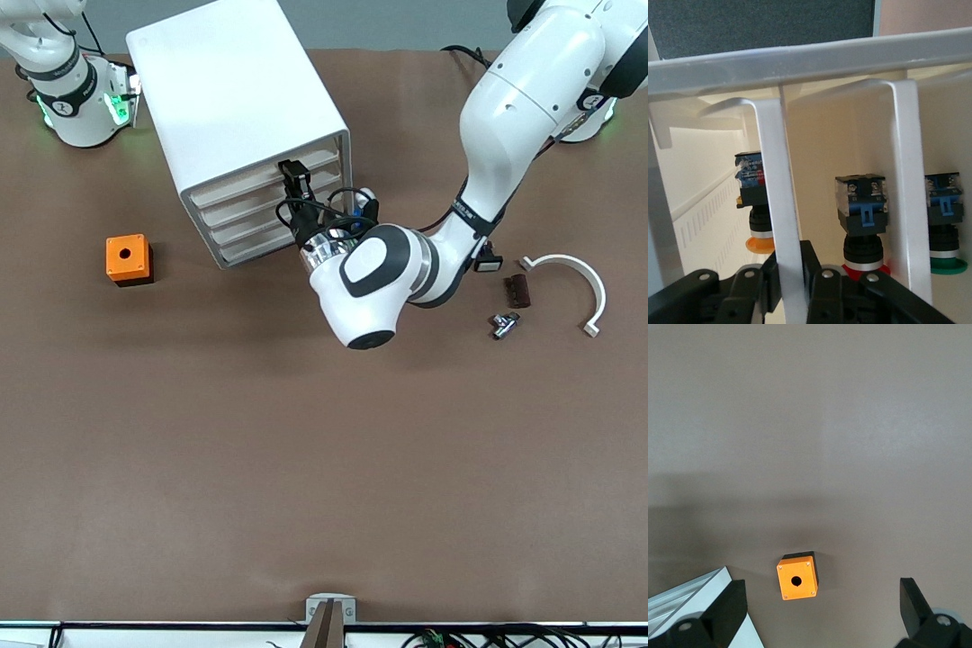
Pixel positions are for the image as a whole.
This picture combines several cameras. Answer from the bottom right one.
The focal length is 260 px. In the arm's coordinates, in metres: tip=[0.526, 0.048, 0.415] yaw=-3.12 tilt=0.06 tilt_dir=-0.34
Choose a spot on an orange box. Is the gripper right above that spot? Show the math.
Orange box: at (798, 578)
Spot straight below the gripper: (844, 496)
Error right in the picture: about -0.098 m
Error up in the picture: about -0.172 m
Picture right, in the arm's axes = (cos(yaw), sin(yaw)) = (cos(-3.12), sin(-3.12)) = (-1.000, -0.022)
Picture up, in the arm's axes = (-sin(yaw), cos(yaw)) = (0.022, -1.000)
Move = error right * picture right + error up * picture up = -0.098 * (-1.000, -0.022) + (-0.172) * (0.022, -1.000) = (0.094, 0.174) m
New position = tip + move = (0.526, 0.048) + (0.094, 0.174) = (0.620, 0.222) m
Distance to move = sqrt(0.094^2 + 0.174^2) = 0.198 m
Lined up (within 0.02 m)? 0.198 >= 0.02, so no
